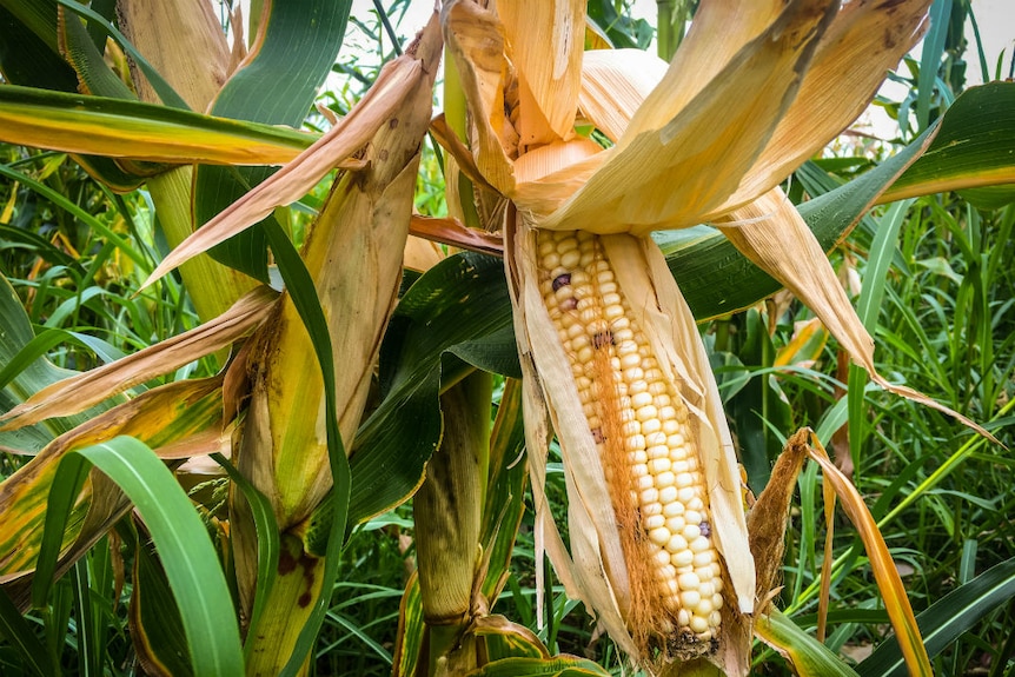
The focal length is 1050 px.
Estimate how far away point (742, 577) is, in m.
0.396
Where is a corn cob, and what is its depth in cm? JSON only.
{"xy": [636, 450], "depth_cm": 40.6}
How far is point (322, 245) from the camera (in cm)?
44.6
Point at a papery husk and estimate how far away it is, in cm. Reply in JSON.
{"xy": [814, 283], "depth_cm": 44.8}
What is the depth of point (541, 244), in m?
0.432
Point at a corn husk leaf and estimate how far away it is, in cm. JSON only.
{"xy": [309, 163], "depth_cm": 39.0}
